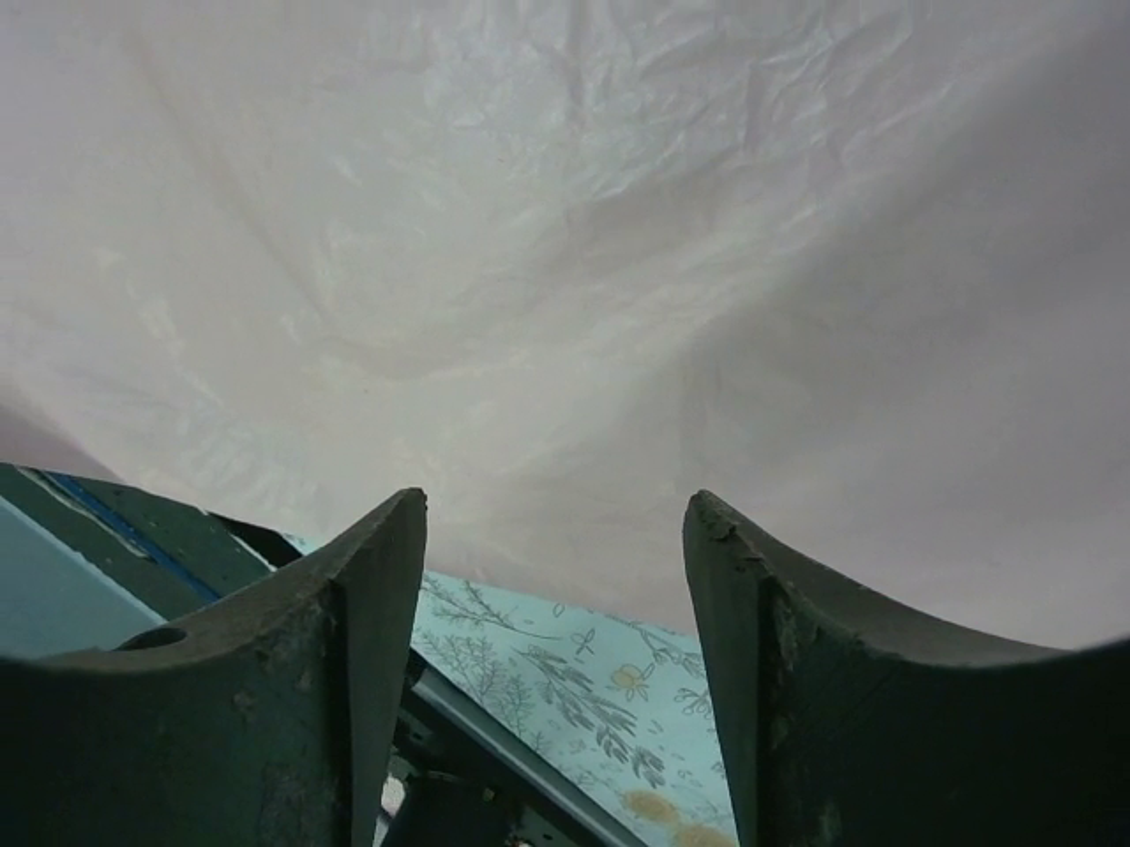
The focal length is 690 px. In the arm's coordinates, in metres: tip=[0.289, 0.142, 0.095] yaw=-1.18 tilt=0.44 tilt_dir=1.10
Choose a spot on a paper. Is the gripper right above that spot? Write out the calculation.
Paper: pixel (558, 265)
Where the gripper would land: (630, 345)
Error right in the image ≈ -0.024 m
Error up in the image ≈ 0.024 m
Image right, in the arm's axes = (cos(yaw), sin(yaw)) = (cos(-1.18), sin(-1.18)) = (0.381, -0.925)
Image up, in the arm's axes = (-sin(yaw), cos(yaw)) = (0.925, 0.381)
Move = error right × image right + error up × image up = -0.024 × (0.381, -0.925) + 0.024 × (0.925, 0.381) = (0.013, 0.031) m
Target = tip + move = (0.289, 0.142) + (0.013, 0.031) = (0.302, 0.173) m
Length of the move = √(0.013² + 0.031²) = 0.034 m
Lined up (within 0.02 m)? 0.034 ≥ 0.02, so no
